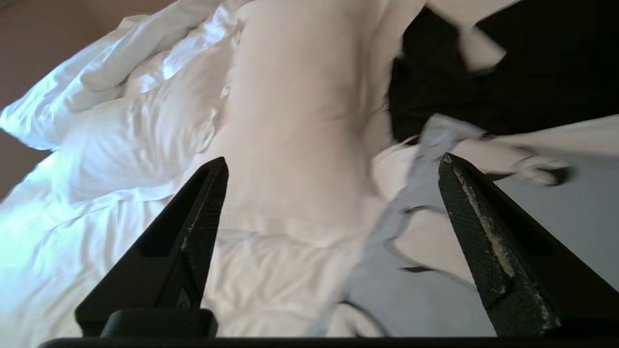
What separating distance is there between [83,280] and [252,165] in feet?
1.835

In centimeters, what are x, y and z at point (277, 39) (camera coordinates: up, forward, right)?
(34.3, 78.6, -8.3)

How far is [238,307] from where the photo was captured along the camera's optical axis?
578mm

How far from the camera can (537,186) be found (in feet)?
0.940

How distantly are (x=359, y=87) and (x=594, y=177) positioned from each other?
52.2cm

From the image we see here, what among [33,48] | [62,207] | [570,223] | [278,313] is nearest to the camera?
[570,223]

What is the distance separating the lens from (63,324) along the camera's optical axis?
0.705m

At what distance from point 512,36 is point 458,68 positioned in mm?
156

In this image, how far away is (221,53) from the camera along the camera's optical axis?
0.897m

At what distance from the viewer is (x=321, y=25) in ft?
2.577

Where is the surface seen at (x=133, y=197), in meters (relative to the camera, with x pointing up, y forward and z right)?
(-0.069, 0.946, -0.538)

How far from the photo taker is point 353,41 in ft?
2.556

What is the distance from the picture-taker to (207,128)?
71.4cm

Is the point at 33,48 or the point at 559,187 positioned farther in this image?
the point at 33,48

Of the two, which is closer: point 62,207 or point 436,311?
point 436,311

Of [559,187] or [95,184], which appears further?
[95,184]

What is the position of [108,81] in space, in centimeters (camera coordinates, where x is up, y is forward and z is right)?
(36.8, 121.6, -79.1)

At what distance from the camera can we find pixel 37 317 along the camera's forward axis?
748 millimetres

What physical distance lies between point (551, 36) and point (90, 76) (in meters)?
1.451

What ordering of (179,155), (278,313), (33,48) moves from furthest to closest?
(33,48), (179,155), (278,313)

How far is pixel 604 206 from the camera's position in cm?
24.7

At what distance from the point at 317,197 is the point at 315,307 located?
196 millimetres

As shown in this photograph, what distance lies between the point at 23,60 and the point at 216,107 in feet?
7.210
